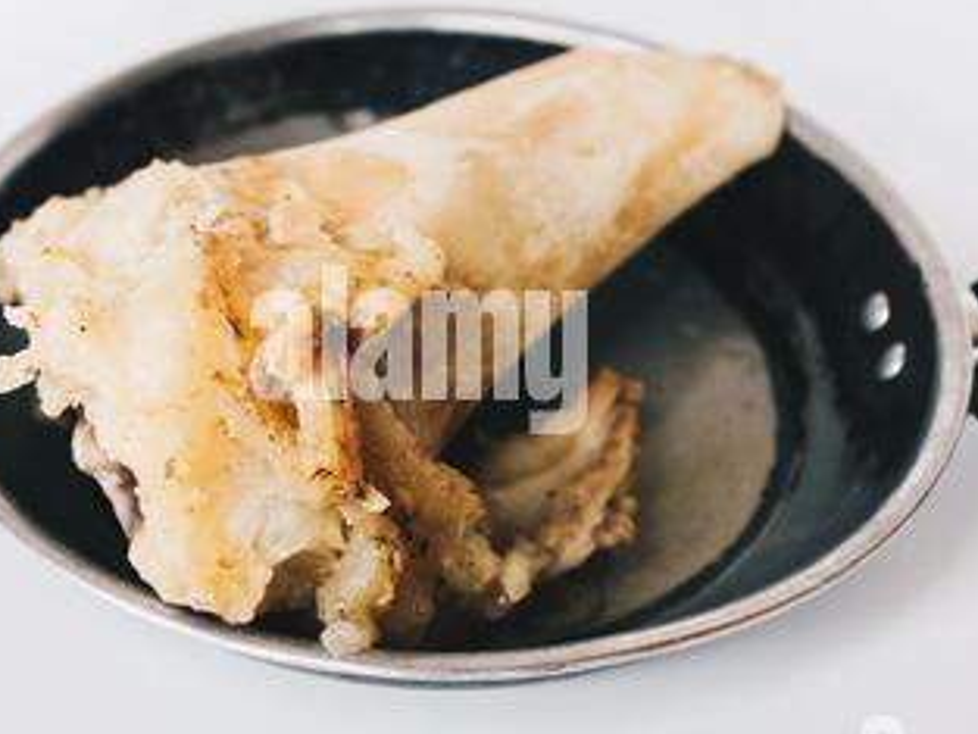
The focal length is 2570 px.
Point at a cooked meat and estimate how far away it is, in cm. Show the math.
Position in the image: (395, 232)
Edge pixels: (95, 476), (782, 114)
Span in pixels = sqrt((782 - 95)^2 + (476 - 114)^2) = 777 px
Actual span ≈ 14.4 cm
Distance = focal length * actual span / span in pixels = 2570 * 14.4 / 777 = 47.6 cm
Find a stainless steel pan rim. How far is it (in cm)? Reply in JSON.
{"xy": [485, 657], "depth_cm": 45.3}
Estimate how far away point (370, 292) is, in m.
0.46
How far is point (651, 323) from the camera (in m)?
0.58
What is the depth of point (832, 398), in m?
0.55
